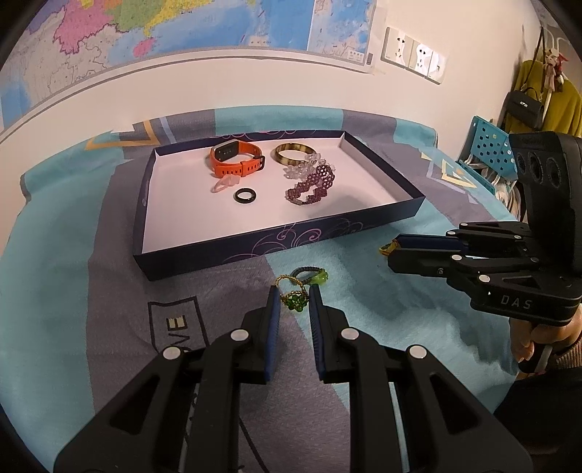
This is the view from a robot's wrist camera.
Q: Tell me the distance between the spot at pixel [206, 221] and the spot at pixel [199, 115]. I need it in inches. Just the number.
A: 8.8
Q: Range to the spot at pixel [206, 221] (inches)? Just the number.
A: 7.8
Q: how far between the spot at pixel [200, 188] and the spot at pixel [179, 358]
I need it in inches. Just the number.
A: 8.0
Q: I need to know which is nearer the camera, the spot at pixel [199, 115] or the spot at pixel [179, 358].
A: spot at pixel [179, 358]
Q: Need depth of the spot at pixel [178, 114] from the camera. I need it in inches. Just the number.
A: 11.5
